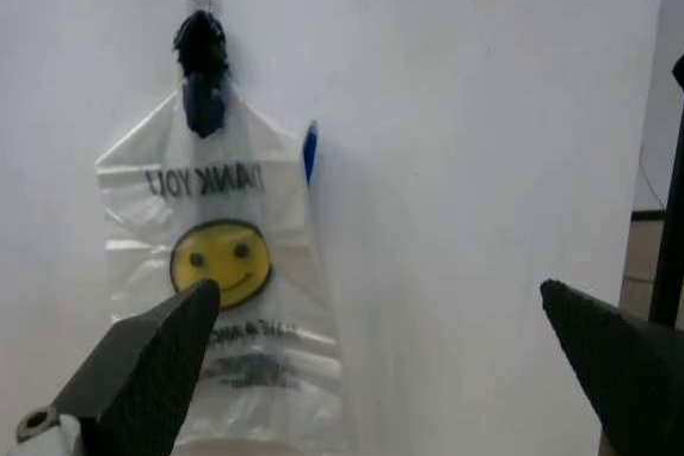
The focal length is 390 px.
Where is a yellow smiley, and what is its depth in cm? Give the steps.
Position in the image: (225, 251)
Edges: (177, 242), (267, 279)
Size in pixels = √((267 − 177)² + (279 − 242)²) = 97 px
Real size ≈ 12.5 cm
Distance = focal length × real size ÷ size in pixels = 390 × 12.5 ÷ 97 = 50.3 cm
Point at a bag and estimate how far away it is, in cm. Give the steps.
Position in the image: (211, 208)
Edges: (108, 282), (317, 260)
Size in pixels = √((317 − 108)² + (282 − 260)²) = 210 px
Real size ≈ 29.5 cm
Distance = focal length × real size ÷ size in pixels = 390 × 29.5 ÷ 210 = 54.8 cm
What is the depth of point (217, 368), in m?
0.566
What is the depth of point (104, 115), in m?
0.503
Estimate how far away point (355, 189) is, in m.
0.520
